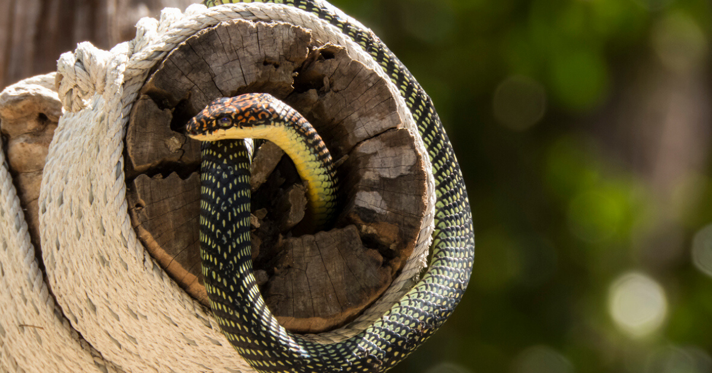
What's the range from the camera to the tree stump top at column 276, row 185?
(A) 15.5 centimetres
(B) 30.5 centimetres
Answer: (A) 15.5 centimetres
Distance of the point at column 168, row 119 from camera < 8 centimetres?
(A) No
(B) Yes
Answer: (A) No
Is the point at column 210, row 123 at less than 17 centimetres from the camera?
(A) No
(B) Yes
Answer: (B) Yes
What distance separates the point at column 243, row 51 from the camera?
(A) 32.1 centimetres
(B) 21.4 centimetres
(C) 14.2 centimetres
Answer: (C) 14.2 centimetres
